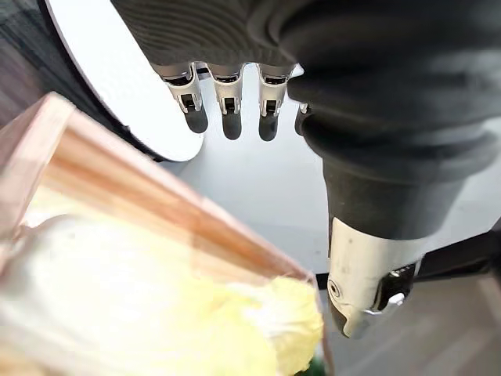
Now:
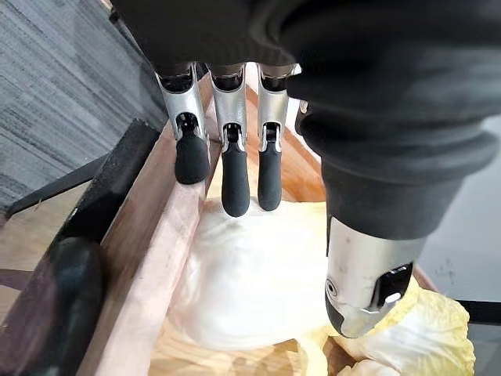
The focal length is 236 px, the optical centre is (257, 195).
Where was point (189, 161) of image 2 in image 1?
moved
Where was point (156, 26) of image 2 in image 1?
on the gripper
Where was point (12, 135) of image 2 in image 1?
out of view
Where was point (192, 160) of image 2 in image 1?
moved
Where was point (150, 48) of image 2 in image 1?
on the gripper
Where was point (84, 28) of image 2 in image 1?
out of view
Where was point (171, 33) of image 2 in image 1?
on the gripper
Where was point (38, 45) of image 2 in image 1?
out of view
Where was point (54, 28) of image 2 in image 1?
out of view
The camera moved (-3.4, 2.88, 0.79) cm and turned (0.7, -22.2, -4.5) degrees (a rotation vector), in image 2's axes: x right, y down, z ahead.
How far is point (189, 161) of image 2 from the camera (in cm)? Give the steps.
Same point in image 1: it moved, so can't triangulate
Depth ≈ 11.5 cm
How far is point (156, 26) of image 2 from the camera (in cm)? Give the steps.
Same point in image 1: it moves with the camera, so can't triangulate
Depth ≈ 6.9 cm
